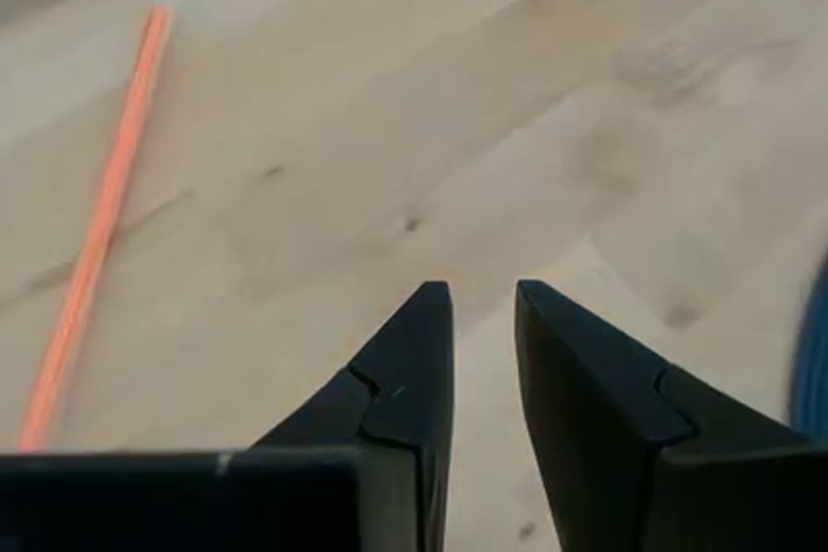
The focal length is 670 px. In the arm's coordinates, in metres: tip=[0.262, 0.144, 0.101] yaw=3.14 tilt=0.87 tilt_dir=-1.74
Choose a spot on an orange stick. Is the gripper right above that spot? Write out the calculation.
Orange stick: at (98, 222)
Going straight down, the gripper lands at: (382, 421)
Offset right in the picture ~ -0.096 m
Offset up in the picture ~ 0.060 m
Picture right, in the arm's axes = (cos(yaw), sin(yaw)) = (cos(3.14), sin(3.14)) = (-1.000, 0.002)
Picture up, in the arm's axes = (-sin(yaw), cos(yaw)) = (-0.002, -1.000)
Move = offset right * picture right + offset up * picture up = -0.096 * (-1.000, 0.002) + 0.060 * (-0.002, -1.000) = (0.096, -0.060) m
Goal = tip + move = (0.262, 0.144) + (0.096, -0.060) = (0.358, 0.084) m
Length of the move = sqrt(0.096**2 + (-0.060)**2) = 0.113 m
Lined up (within 0.02 m)? 0.113 >= 0.02, so no
